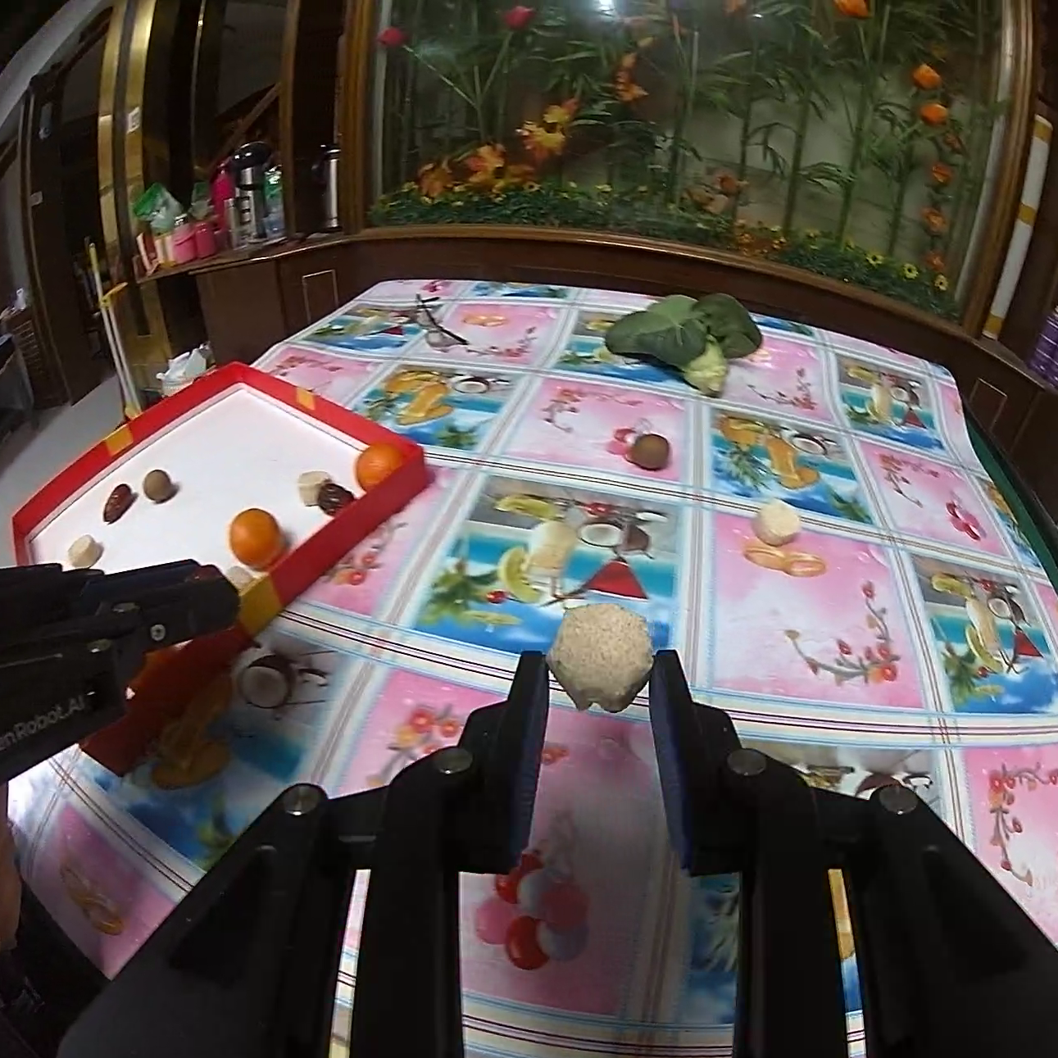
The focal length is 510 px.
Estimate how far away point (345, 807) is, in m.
0.069
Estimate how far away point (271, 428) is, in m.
0.315
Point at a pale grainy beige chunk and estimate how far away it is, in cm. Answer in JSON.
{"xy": [602, 656], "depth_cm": 11.7}
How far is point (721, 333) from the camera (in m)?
0.420
